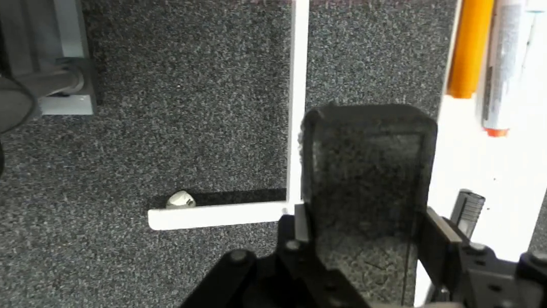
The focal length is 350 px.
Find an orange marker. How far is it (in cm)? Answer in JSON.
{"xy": [469, 51], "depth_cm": 21.7}
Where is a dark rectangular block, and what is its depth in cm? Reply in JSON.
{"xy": [370, 158], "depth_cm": 14.5}
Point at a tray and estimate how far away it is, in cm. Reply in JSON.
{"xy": [512, 204], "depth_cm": 26.6}
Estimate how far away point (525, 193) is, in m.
0.262
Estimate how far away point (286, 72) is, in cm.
96.8
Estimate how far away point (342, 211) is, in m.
0.151
